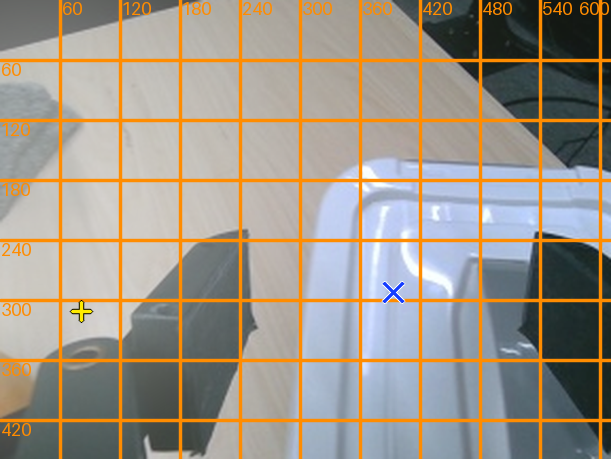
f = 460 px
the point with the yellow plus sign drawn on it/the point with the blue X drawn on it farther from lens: The point with the yellow plus sign drawn on it.
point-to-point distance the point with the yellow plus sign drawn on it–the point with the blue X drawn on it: 24.6 centimetres.
